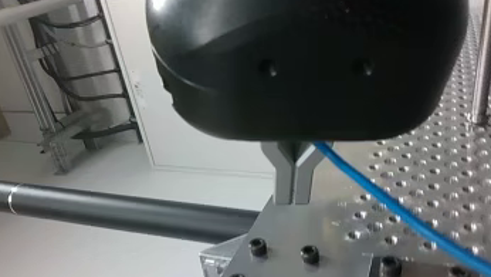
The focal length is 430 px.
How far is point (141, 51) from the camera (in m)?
1.565
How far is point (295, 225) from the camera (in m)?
0.261
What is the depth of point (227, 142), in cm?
163.3
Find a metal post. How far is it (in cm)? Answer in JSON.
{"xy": [206, 223], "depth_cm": 32.7}
